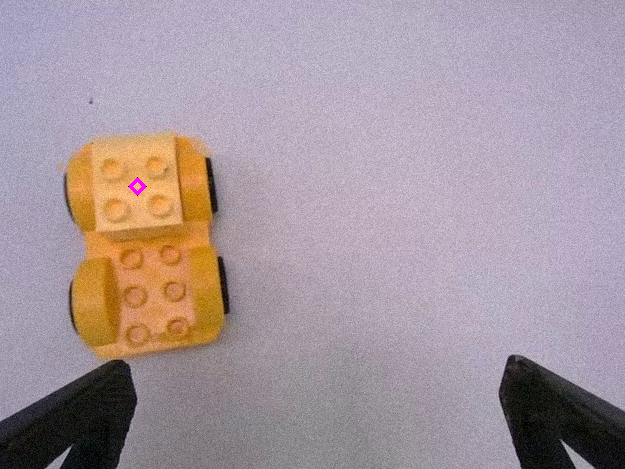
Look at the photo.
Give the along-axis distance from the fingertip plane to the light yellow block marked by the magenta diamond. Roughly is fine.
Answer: ~73mm
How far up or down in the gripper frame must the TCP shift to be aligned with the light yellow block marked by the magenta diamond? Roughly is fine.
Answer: up by 26mm
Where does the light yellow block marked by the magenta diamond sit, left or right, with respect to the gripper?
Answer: left
